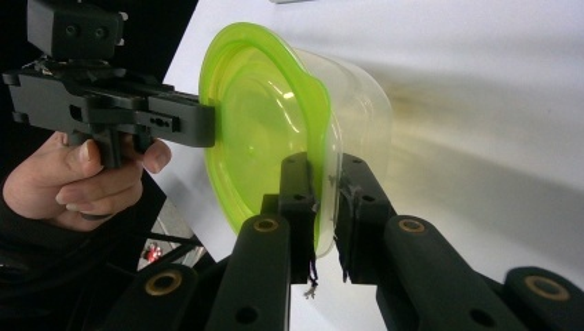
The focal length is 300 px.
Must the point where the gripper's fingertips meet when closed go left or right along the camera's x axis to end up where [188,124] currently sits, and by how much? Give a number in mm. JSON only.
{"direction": "left", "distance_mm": 66}

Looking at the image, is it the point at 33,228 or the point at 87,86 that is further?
the point at 33,228

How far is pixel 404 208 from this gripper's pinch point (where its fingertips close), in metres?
0.077

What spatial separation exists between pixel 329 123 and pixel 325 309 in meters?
0.140

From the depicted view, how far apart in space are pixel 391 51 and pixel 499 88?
0.235 feet

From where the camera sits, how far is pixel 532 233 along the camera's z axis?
0.409 ft

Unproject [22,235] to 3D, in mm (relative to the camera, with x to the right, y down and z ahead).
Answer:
(-211, 55, 233)

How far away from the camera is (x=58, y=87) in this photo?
164 mm

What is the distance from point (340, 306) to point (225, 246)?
0.125 metres

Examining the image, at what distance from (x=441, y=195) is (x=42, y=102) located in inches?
8.94

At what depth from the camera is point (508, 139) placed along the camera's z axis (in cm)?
13.9

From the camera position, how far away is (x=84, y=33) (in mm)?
193

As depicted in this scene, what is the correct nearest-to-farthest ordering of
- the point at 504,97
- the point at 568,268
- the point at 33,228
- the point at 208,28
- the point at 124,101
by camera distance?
the point at 568,268 → the point at 504,97 → the point at 124,101 → the point at 33,228 → the point at 208,28

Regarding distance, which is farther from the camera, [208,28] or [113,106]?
[208,28]

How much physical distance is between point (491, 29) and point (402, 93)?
5.3 cm

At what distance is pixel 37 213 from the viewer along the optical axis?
8.92 inches

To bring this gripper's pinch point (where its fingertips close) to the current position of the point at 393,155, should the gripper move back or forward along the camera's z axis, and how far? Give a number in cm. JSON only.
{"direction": "forward", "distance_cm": 6.5}

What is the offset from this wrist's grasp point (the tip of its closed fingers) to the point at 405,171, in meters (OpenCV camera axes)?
(0.056, -0.003, 0.057)

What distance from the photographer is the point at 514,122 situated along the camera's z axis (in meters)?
0.139

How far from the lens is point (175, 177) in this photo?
364 mm

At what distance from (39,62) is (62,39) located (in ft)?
0.067

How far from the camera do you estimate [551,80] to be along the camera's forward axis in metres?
0.134

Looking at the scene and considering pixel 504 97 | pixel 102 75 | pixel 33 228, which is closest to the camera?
pixel 504 97

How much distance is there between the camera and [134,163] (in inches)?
8.97

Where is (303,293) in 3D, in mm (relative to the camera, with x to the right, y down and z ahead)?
(8, 82, 191)

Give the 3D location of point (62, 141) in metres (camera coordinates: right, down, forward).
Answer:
(-0.164, -0.017, 0.213)

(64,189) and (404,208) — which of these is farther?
(64,189)
